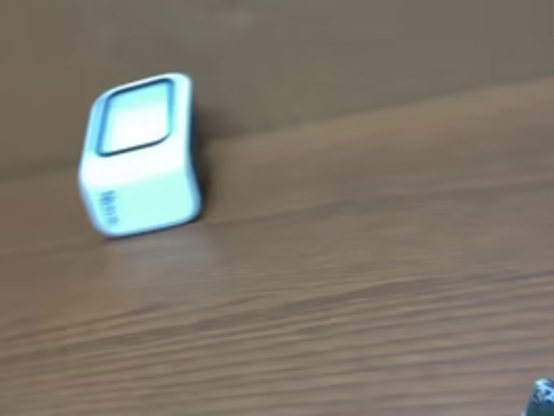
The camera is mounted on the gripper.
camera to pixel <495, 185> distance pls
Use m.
Around 0.472 meters
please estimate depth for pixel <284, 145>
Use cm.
Around 61.3 centimeters
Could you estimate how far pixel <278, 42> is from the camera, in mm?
Around 611 millimeters
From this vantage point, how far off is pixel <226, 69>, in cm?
Around 63.2 centimeters
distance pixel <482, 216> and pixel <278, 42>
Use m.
Around 0.261 meters
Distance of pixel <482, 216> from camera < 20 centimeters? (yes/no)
No
